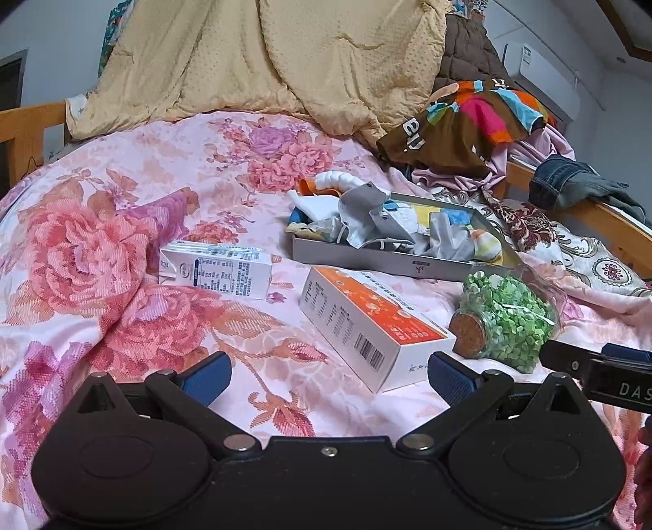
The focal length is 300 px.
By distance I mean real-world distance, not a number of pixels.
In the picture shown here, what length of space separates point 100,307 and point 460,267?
0.39 meters

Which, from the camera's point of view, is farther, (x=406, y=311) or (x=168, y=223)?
(x=168, y=223)

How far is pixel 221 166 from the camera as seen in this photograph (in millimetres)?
587

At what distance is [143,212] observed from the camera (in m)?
0.28

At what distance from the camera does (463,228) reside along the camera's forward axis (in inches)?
15.97

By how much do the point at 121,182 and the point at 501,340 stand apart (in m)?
0.49

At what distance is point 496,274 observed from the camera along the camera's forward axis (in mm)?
337

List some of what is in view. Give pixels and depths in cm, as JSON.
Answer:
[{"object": "shallow grey box", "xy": [367, 261], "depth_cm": 37.9}, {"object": "orange-and-white carton", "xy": [367, 326], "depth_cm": 21.5}, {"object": "white milk carton", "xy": [216, 273], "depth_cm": 26.8}, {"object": "tan quilt", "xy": [265, 61], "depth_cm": 78.2}]

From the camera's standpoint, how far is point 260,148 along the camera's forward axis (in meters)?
0.68

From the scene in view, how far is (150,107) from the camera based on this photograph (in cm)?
62.3

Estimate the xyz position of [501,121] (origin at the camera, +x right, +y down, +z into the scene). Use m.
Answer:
(0.441, -0.410, 0.616)

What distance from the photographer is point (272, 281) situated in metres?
0.32

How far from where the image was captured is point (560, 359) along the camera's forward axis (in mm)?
141

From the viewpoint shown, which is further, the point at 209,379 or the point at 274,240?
the point at 274,240

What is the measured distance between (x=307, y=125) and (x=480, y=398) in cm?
84.9

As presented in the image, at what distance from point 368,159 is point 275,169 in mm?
278

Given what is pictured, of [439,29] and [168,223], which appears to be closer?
[168,223]

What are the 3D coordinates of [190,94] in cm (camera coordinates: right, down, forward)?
(-38.5, -51.7, 66.4)
